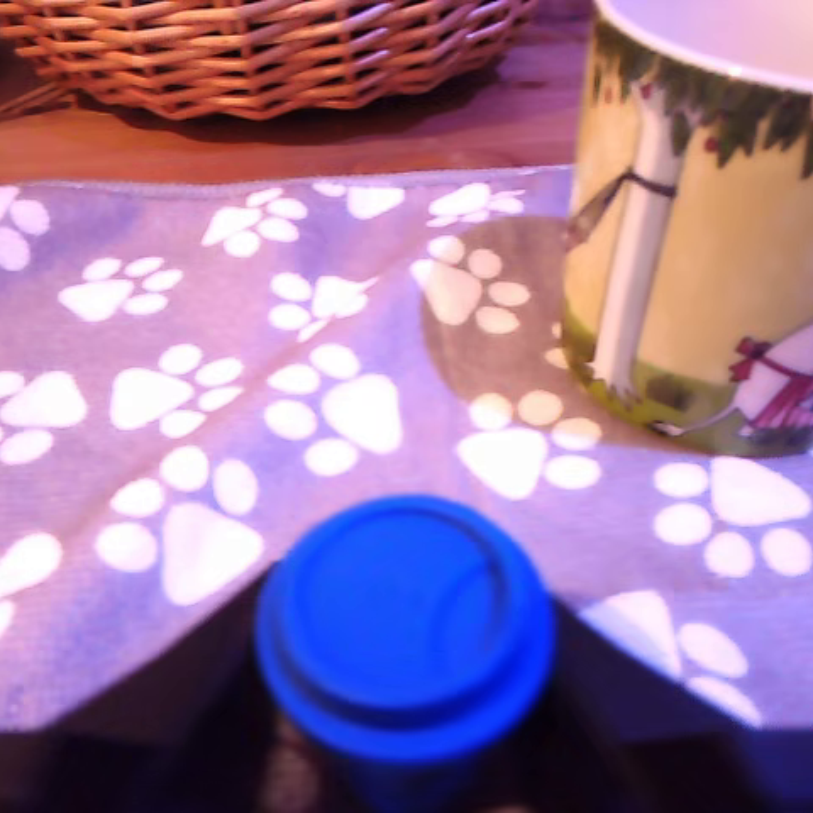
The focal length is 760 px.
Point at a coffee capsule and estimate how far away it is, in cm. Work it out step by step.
Pixel: (403, 634)
Edge pixels: (308, 733), (507, 534)
Size in the image = √((507 − 308)² + (733 − 534)²) = 281 px
Physical size ≈ 3.4 cm
Depth = focal length × physical size ÷ size in the image = 760 × 3.4 ÷ 281 = 9.2 cm
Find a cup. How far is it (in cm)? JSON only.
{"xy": [741, 219], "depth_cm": 12.5}
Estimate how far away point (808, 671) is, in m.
0.125
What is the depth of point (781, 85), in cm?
10.9
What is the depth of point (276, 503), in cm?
15.3
